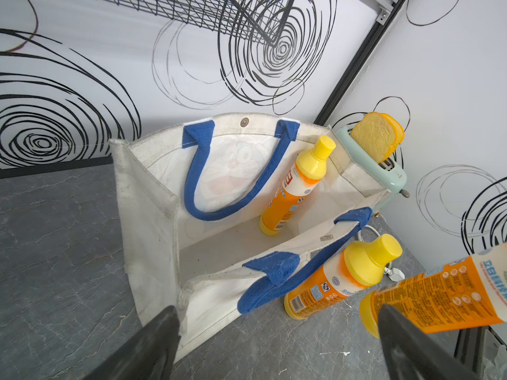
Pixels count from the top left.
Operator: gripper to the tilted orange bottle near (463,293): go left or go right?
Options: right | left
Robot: right
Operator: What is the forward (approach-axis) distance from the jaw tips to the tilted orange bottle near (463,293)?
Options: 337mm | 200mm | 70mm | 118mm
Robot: 70mm
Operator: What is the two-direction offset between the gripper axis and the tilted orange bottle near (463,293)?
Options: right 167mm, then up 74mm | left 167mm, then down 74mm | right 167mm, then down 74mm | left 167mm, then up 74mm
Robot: right 167mm, then down 74mm
